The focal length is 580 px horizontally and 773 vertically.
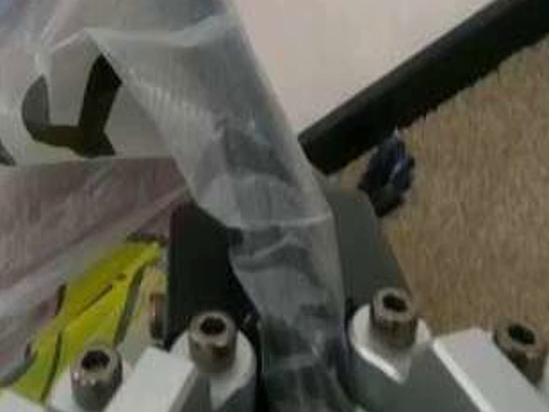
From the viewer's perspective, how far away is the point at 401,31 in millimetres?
483

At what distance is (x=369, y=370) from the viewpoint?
0.307ft

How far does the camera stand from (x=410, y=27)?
1.579 feet

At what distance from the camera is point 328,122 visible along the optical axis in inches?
20.56

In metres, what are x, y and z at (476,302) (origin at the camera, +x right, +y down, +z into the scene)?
(0.146, 0.053, 0.454)

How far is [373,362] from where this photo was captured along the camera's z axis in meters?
0.093

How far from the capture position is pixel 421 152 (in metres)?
0.524

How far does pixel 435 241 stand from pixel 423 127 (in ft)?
0.280

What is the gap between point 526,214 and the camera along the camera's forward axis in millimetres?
463

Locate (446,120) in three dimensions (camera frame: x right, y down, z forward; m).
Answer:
(0.145, -0.056, 0.523)

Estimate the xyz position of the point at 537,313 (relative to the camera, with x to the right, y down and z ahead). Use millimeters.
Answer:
(180, 55, 433)

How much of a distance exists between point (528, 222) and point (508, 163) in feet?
0.140

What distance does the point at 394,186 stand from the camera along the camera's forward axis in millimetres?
521

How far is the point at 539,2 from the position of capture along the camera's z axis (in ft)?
1.588
